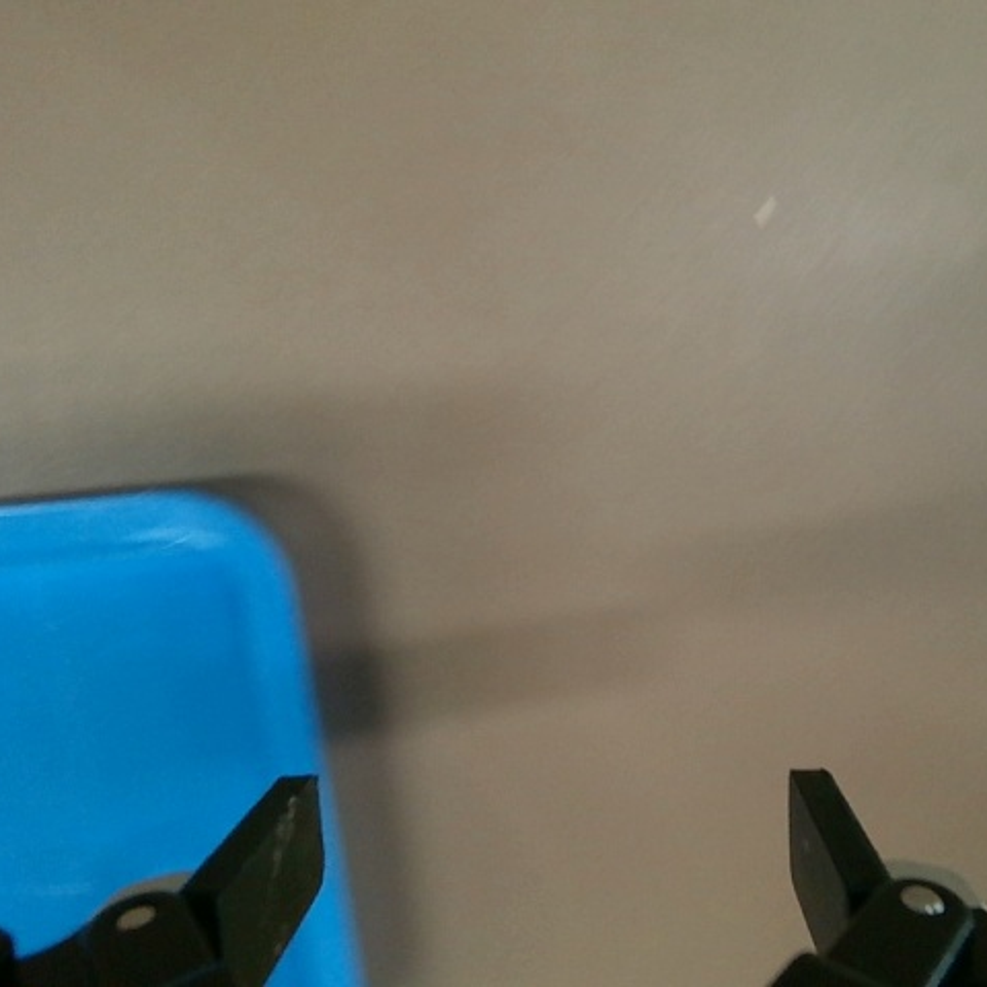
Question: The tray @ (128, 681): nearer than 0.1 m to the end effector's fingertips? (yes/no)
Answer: no

